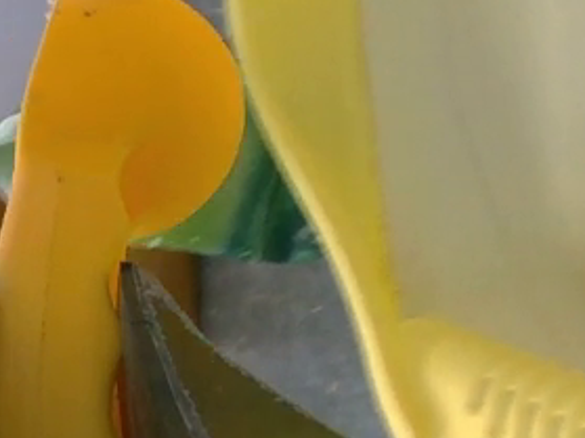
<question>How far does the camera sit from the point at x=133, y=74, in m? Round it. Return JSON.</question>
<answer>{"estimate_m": 0.18}</answer>
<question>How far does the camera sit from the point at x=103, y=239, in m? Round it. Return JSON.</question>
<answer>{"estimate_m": 0.14}</answer>
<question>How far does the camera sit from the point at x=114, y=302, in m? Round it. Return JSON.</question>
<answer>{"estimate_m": 0.13}</answer>
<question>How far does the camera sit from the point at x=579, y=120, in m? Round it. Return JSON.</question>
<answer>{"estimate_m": 0.41}</answer>
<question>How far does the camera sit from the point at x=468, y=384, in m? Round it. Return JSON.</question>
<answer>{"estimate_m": 0.36}</answer>
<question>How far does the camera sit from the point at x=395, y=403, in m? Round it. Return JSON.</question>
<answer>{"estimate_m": 0.39}</answer>
